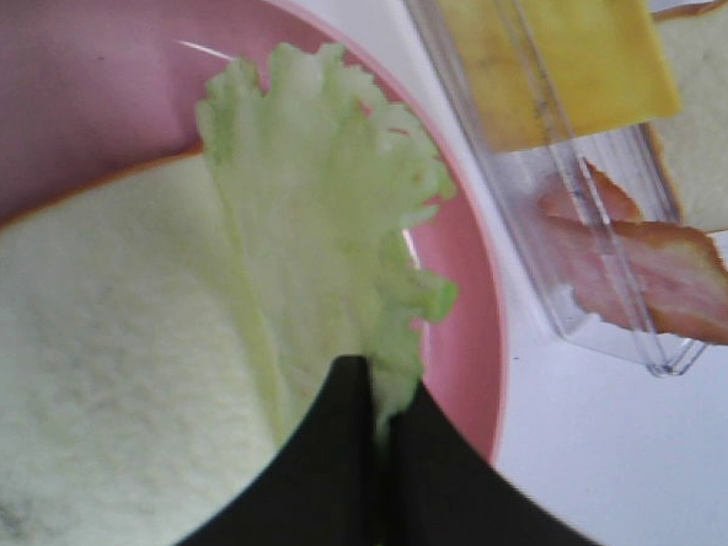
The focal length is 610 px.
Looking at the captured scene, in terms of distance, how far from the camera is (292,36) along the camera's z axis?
0.570 feet

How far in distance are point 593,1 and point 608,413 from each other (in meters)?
0.190

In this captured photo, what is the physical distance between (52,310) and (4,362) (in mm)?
14

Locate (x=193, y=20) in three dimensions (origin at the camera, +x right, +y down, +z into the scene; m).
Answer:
(-0.047, -0.070, 0.165)

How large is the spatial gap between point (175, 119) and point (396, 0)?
0.329ft

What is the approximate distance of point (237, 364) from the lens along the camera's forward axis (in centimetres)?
16.4

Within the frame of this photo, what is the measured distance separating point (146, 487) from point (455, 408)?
0.352 feet

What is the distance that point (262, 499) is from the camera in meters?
0.073

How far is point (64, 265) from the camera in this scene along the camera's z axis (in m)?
0.143

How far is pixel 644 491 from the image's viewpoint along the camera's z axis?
0.300 meters

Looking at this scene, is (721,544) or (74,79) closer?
(74,79)

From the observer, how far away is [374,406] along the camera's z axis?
102 mm

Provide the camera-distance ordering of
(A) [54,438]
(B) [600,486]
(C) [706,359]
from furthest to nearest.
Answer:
(C) [706,359] → (B) [600,486] → (A) [54,438]

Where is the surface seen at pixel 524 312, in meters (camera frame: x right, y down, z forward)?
(0.068, 0.017, 0.259)

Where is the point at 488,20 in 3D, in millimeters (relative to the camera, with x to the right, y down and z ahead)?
(42, -84, 199)

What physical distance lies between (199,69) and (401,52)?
83 mm

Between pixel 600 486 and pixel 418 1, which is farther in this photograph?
pixel 600 486

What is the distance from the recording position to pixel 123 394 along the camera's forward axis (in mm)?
149

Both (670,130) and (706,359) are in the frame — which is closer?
(670,130)

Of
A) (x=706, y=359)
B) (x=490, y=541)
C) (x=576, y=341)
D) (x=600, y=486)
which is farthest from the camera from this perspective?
(x=706, y=359)

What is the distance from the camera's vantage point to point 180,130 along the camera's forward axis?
0.581 feet

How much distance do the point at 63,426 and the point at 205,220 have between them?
0.191 ft

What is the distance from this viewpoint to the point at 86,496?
0.481ft
